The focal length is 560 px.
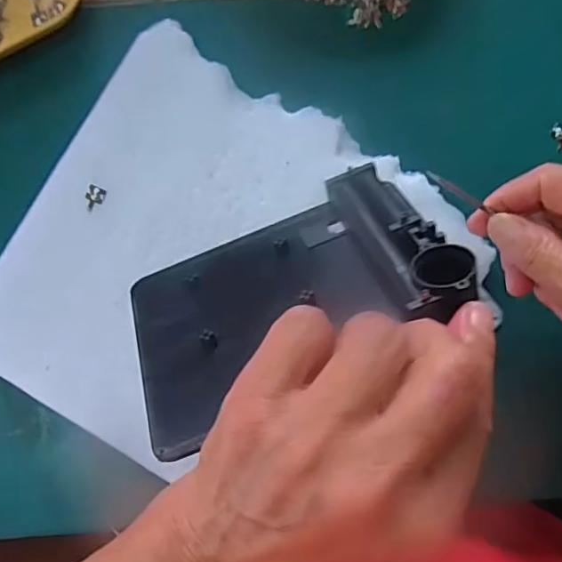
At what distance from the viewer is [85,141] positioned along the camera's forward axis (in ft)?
1.089

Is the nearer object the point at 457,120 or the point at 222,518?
the point at 222,518

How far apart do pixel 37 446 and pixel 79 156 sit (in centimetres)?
16.6

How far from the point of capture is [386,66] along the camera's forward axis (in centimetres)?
35.4

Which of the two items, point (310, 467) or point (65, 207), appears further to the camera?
point (65, 207)

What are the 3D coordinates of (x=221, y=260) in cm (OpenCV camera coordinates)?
(-2.7, -0.6, 26.2)

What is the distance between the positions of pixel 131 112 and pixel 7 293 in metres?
0.121

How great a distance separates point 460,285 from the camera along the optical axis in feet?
0.631

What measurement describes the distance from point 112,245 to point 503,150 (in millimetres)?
230

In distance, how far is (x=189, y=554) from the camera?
166mm

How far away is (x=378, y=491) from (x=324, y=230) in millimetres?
146

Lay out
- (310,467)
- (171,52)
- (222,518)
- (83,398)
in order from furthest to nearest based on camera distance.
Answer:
(171,52) > (83,398) > (222,518) > (310,467)

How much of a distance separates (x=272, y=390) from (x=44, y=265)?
0.212m

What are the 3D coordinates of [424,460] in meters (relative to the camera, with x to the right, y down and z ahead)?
(0.038, 0.049, 0.142)

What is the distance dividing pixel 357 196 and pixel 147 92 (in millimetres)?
147

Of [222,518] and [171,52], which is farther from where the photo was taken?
[171,52]

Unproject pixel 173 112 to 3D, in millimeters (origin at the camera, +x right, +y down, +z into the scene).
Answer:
(-59, -86, 333)

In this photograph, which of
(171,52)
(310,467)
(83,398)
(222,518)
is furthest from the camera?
(171,52)

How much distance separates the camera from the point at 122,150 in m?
0.330

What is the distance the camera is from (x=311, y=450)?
14.0cm

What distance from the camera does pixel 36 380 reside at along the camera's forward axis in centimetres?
30.3

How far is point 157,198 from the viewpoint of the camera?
0.326 meters

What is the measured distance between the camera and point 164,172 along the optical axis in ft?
1.075
